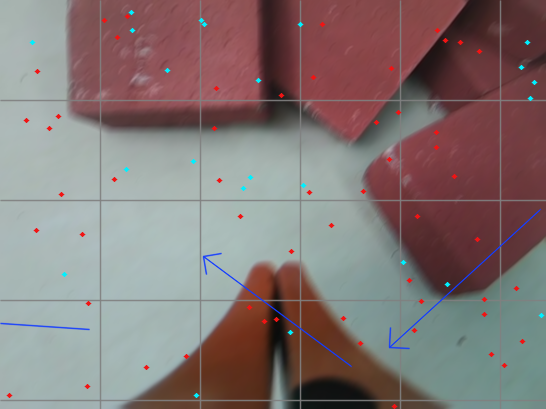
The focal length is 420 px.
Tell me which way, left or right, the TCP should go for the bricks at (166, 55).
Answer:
I'd say left.
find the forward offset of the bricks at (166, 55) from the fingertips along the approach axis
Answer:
0.167 meters ahead.
